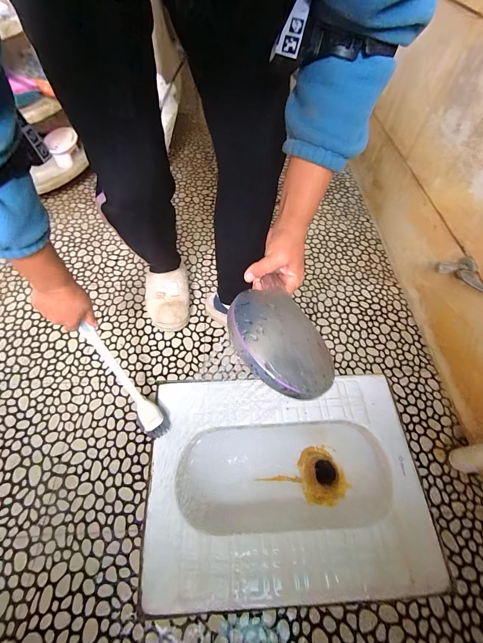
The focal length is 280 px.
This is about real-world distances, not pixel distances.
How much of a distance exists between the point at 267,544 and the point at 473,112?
1.00 metres

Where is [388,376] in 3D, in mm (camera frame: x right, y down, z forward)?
(380, 143, 731)

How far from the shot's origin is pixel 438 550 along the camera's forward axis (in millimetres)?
551

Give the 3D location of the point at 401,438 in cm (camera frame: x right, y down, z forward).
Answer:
(37.1, 27.1, 65.5)

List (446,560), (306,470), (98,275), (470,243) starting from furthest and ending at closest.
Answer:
1. (98,275)
2. (306,470)
3. (470,243)
4. (446,560)

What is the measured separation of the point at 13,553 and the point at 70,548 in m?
0.10

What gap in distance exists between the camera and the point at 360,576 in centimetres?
53.0

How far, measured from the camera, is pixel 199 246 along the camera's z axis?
0.94 metres

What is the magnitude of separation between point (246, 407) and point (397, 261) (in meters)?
0.64

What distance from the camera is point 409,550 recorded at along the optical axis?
54.7cm

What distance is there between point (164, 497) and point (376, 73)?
74.2 cm

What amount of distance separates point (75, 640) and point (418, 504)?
67.2 centimetres

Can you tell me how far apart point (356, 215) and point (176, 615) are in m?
1.20

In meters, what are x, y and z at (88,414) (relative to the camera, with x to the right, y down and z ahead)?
(-0.356, 0.217, 0.658)

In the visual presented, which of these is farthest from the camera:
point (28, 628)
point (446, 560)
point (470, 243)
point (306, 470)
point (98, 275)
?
point (98, 275)

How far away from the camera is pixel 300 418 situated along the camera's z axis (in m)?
0.68

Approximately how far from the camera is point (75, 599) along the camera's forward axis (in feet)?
1.62

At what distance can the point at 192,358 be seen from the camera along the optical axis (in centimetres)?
73.8

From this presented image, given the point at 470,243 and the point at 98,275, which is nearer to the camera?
the point at 470,243

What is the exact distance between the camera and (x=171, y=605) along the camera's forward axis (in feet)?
1.64

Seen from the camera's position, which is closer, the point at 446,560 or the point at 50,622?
the point at 50,622

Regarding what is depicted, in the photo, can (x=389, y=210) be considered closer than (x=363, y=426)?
No

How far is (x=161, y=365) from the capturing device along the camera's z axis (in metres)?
0.73
